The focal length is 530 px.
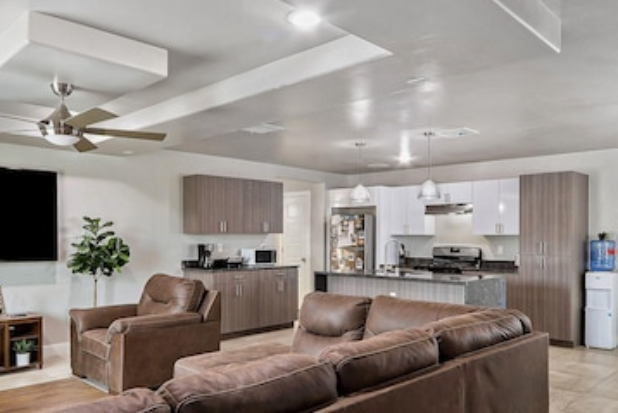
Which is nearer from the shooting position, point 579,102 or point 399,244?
point 579,102

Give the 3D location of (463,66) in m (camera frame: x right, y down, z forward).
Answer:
(0.85, -0.77, 3.00)

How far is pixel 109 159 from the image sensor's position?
6.15 metres

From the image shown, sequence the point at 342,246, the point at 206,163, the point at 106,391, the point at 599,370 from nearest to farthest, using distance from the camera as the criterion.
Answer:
1. the point at 106,391
2. the point at 599,370
3. the point at 206,163
4. the point at 342,246

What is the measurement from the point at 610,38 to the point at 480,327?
176 cm

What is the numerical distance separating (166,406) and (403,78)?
8.29 ft

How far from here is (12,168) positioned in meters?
5.36

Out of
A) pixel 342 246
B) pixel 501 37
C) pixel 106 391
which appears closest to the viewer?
pixel 501 37

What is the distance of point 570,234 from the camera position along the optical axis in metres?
6.24

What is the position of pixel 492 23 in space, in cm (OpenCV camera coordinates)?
(79, -79, 237)

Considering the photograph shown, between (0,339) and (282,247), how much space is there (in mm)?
4869

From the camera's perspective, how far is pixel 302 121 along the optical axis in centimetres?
497

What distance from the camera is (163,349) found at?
4350 mm

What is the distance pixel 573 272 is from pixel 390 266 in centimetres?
257

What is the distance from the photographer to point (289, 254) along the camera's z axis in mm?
9035

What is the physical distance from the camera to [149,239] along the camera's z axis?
6.50 meters

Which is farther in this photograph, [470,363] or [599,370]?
[599,370]

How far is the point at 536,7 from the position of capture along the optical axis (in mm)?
2496

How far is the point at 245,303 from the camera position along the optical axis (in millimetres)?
6815

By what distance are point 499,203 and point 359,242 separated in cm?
229

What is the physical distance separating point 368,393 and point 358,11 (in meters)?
1.52

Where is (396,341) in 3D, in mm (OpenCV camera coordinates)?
(327, 513, 1996)

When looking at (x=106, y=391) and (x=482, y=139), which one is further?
(x=482, y=139)
